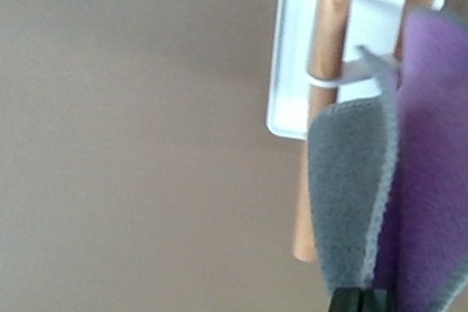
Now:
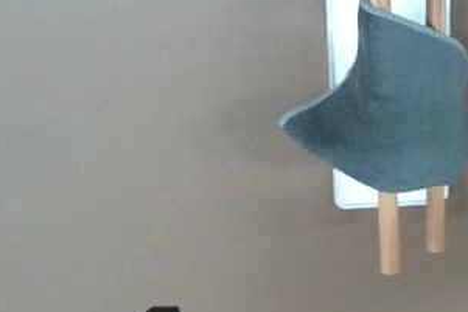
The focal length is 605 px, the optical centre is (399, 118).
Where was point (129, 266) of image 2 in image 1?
[4, 146]
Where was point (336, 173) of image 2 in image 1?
[273, 91]
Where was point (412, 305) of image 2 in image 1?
hidden
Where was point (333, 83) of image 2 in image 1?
out of view
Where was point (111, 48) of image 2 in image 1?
out of view
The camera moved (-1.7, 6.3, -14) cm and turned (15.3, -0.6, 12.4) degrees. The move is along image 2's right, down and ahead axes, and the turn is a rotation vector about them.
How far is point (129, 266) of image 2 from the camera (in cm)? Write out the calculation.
In image 1: (4, 146)
Lens distortion: too large to triangulate
Depth by eye ~ 56.9 cm
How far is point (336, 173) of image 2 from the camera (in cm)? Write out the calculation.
In image 1: (273, 91)
Lens distortion: small
With the camera's turn undone = (273, 91) rotated by (-15.3, 0.6, -12.4) degrees = (291, 282)
Shift in y = 282 - 173 = 109 px
Pixels from centre = 282 - 118 = 164 px
Depth = (focal length * move down - pixels from centre * move ahead) / shift = (605 * 6.3 - 164 * (-14)) / 109 = (3811.5 - (-2296)) / 109 = 6107.5 / 109 = 56.0 cm
